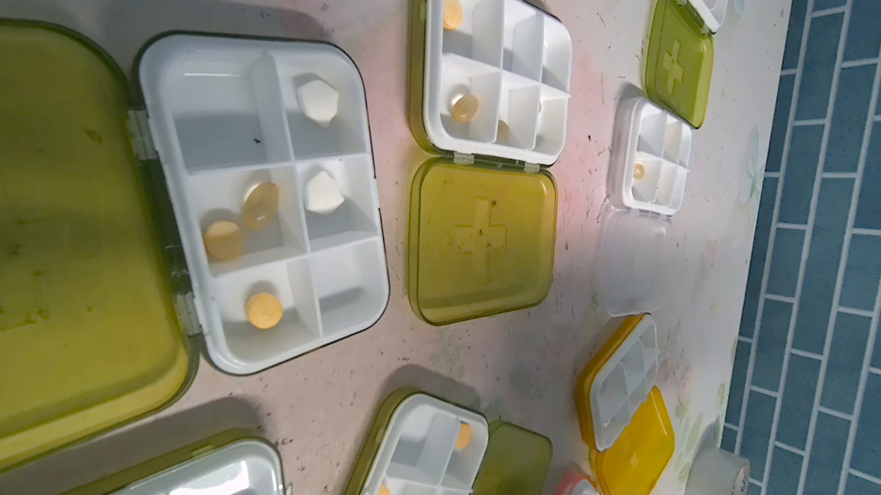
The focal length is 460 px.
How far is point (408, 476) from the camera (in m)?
0.220
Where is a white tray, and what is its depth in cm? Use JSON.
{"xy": [234, 132], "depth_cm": 13.6}
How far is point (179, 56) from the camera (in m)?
0.124
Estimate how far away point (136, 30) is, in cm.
12.7
